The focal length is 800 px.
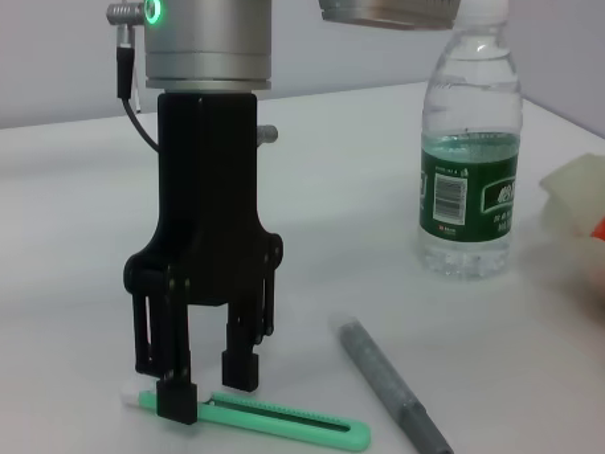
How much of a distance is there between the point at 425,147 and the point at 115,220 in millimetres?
255

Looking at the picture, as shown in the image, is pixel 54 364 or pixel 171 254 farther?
pixel 54 364

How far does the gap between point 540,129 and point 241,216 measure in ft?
1.694

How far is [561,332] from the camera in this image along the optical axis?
46.8 centimetres

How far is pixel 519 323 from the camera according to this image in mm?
478

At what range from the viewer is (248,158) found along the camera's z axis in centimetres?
34.9

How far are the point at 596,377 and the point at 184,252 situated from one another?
233mm

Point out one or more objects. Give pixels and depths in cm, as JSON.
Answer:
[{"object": "knife", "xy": [290, 426], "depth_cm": 38.6}, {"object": "bottle", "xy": [471, 146], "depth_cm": 48.6}]

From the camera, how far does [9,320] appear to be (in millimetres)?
494

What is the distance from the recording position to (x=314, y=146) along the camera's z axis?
0.766 metres

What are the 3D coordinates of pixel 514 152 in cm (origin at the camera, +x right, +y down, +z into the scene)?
(13.0, -4.6, 49.6)

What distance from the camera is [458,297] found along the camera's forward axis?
0.506m

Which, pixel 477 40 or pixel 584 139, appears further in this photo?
pixel 584 139

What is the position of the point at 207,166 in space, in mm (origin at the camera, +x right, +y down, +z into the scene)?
(-40, -26, 338)

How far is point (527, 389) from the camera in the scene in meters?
0.421

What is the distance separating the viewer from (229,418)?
0.394 meters

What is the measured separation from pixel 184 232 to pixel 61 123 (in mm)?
552

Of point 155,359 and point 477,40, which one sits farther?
point 477,40
